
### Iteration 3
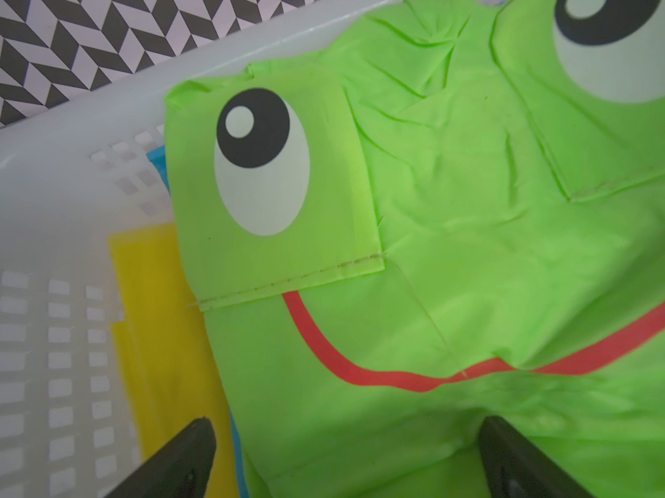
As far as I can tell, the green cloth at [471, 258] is 10.5 centimetres from the camera.
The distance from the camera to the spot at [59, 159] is 14.7 centimetres.

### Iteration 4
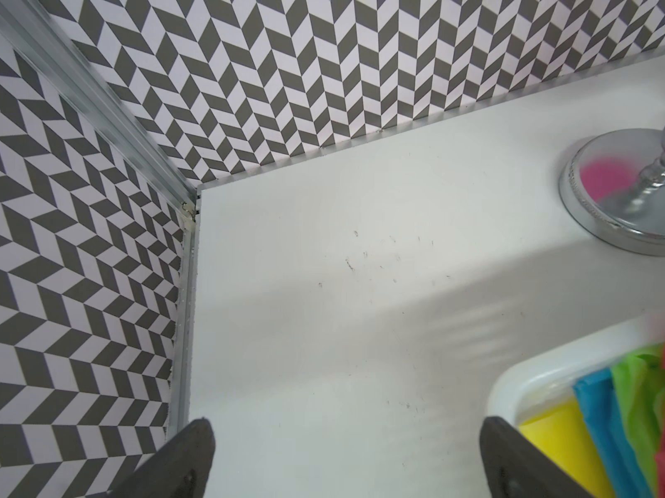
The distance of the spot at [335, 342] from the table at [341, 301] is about 4.5 centimetres.
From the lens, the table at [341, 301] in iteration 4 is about 32.4 centimetres away.
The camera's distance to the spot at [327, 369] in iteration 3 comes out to 10.7 centimetres.
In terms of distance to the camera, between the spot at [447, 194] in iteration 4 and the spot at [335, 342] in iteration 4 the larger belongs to the spot at [447, 194] in iteration 4.
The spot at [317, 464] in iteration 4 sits 25.0 centimetres from the camera.
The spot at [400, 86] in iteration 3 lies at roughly 12.6 centimetres from the camera.
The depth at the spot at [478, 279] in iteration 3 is 10.2 centimetres.
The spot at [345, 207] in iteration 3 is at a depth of 11.6 centimetres.
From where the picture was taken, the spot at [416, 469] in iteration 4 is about 23.7 centimetres away.
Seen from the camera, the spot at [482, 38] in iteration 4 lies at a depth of 38.8 centimetres.
